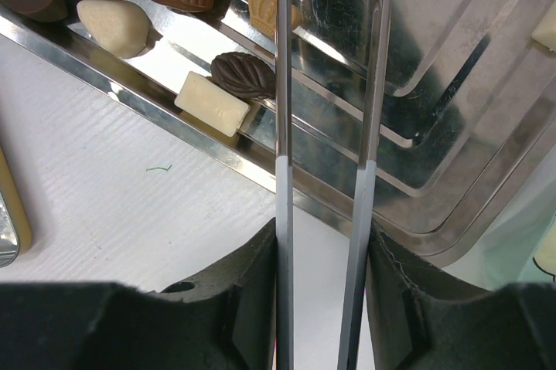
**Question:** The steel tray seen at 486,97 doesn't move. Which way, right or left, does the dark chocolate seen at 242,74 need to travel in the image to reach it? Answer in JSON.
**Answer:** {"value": "right"}

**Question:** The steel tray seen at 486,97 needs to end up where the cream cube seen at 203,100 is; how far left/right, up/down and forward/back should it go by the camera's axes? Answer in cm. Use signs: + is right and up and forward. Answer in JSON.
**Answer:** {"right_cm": -16.0, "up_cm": -0.5, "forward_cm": -1.2}

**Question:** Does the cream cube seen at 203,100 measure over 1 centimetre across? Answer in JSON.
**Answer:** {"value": true}

